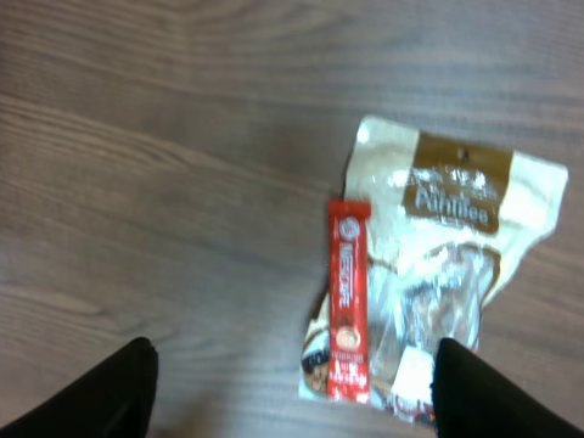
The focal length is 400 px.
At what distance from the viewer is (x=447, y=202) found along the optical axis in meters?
0.284

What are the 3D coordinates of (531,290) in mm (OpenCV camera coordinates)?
(191, 57, 314)

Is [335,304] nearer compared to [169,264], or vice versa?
[335,304]

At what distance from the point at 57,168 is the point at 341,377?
289 millimetres

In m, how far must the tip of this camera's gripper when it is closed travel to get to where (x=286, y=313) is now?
0.248

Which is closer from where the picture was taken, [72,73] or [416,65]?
[416,65]

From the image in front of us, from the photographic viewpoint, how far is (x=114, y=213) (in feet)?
1.095

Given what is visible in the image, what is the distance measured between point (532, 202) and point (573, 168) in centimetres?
4.3

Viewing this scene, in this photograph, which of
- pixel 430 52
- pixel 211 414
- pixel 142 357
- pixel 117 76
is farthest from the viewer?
pixel 211 414

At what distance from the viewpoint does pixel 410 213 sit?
0.934 ft

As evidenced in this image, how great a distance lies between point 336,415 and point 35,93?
0.376m

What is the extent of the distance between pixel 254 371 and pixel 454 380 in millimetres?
300

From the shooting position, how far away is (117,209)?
33.2 centimetres

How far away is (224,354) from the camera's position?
354 mm

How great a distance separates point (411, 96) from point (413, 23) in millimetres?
50

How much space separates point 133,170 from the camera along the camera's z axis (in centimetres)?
32.4

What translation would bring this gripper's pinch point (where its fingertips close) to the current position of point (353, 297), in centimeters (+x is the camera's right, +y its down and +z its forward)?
(4.7, 2.5, 20.3)

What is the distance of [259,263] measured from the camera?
33.1 cm

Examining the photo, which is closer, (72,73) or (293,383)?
(72,73)

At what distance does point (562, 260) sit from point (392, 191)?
0.149 metres

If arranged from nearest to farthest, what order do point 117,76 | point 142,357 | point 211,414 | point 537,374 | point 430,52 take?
1. point 142,357
2. point 430,52
3. point 117,76
4. point 537,374
5. point 211,414

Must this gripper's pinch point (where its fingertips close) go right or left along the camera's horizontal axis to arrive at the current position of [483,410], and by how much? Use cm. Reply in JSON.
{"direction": "right", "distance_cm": 3.5}

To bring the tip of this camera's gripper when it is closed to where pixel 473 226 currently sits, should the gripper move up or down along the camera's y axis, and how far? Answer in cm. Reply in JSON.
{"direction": "up", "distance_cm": 2.8}

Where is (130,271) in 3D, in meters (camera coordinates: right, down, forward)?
(-0.141, 0.046, 0.345)

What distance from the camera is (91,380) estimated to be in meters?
0.071

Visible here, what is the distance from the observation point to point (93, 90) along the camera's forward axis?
1.023 feet

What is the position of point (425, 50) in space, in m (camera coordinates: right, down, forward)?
(0.095, -0.121, 0.282)
